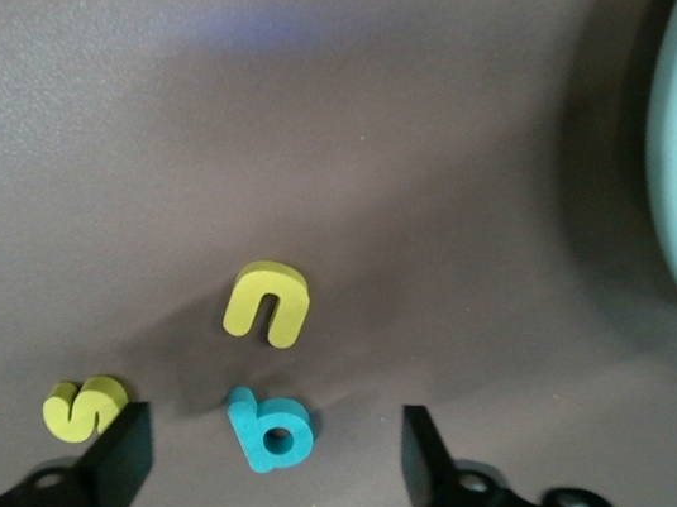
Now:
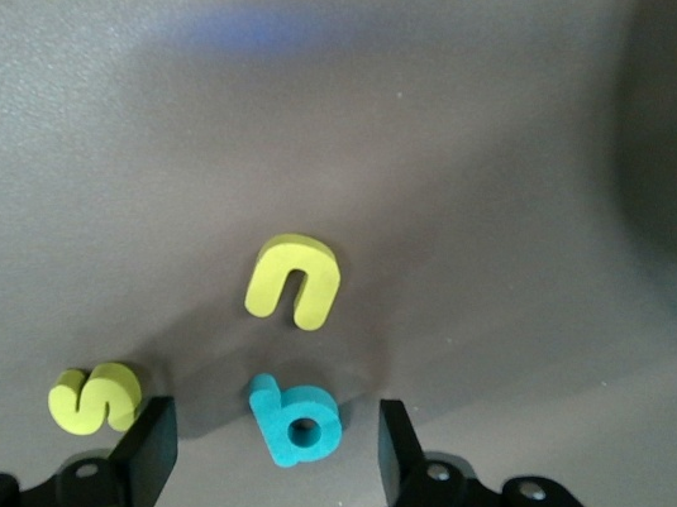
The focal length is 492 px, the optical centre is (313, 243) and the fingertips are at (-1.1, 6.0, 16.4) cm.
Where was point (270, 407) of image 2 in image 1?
[247, 418]
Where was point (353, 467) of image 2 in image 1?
[325, 472]
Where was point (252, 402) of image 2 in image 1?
[230, 413]
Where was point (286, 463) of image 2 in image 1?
[262, 469]
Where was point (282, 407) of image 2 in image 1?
[258, 418]
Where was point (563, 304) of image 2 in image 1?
[515, 322]
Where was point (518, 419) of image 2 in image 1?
[477, 425]
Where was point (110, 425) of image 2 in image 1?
[99, 433]
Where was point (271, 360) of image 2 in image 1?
[248, 375]
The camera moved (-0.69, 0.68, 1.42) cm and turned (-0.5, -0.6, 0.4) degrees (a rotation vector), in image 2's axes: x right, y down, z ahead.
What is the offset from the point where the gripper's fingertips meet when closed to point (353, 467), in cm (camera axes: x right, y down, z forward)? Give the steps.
Same point in image 1: (325, 472)
Lens distortion: small
With the camera's turn undone = (325, 472) rotated by (0.5, 0.6, -0.4) degrees = (332, 467)
Parallax in x = 332 - 353 = -21 px
Pixels from centre = 332 - 313 = 19 px
Depth = (focal length · move right - pixels from centre · move ahead) / parallax = (492 · (-0.69) - 19 · 1.42) / (-21) = (-339.48 - 26.98) / (-21) = -366.46 / (-21) = 17.5 cm
Right of the camera = (x - centre x) · depth / focal length = (353 - 313) · 17.5 / 492 = 1.4 cm
Down from the camera = (y - centre y) · depth / focal length = (467 - 243) · 17.5 / 492 = 8.0 cm
Offset = (right, down, depth) - fingertips = (1.4, 8.0, 17.5) - (-1.1, 6.0, 16.4) = (2.5, 2.0, 1.1) cm
Would closing now pinch that exact spot? no
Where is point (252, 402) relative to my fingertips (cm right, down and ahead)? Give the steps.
Same point in image 1: (230, 413)
Lens distortion: small
With the camera's turn undone = (230, 413) rotated by (0.5, 0.6, -0.4) degrees = (237, 408)
Parallax in x = 237 - 252 = -15 px
Pixels from centre = 237 - 313 = -76 px
Depth = (focal length · move right - pixels from centre · move ahead) / parallax = (492 · (-0.69) - (-76) · 1.42) / (-15) = (-339.48 - (-107.92)) / (-15) = -231.56 / (-15) = 15.4 cm
Right of the camera = (x - centre x) · depth / focal length = (252 - 313) · 15.4 / 492 = -1.9 cm
Down from the camera = (y - centre y) · depth / focal length = (402 - 243) · 15.4 / 492 = 5.0 cm
Offset = (right, down, depth) - fingertips = (-1.9, 5.0, 15.4) - (-1.1, 6.0, 16.4) = (-0.8, -1.0, -1.0) cm
Would closing now pinch that exact spot? maybe
